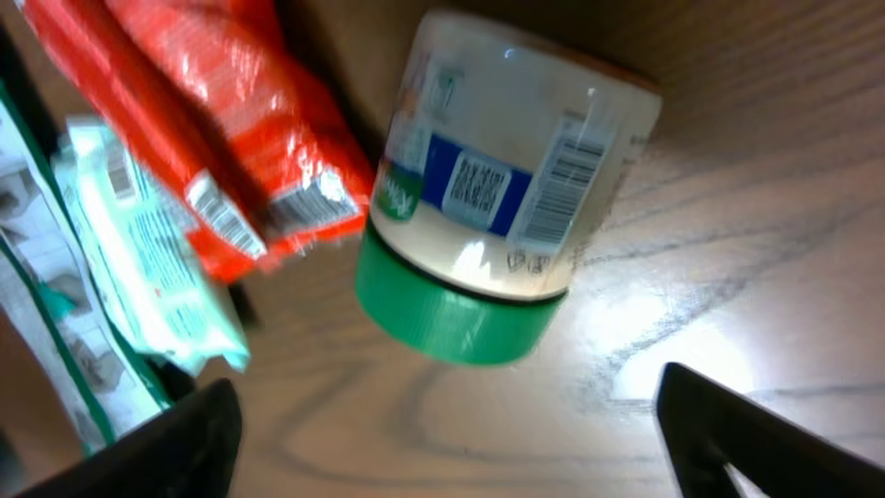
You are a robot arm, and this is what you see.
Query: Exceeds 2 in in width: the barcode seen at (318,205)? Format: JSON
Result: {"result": false}
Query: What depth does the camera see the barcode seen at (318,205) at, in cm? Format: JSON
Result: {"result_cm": 16.5}
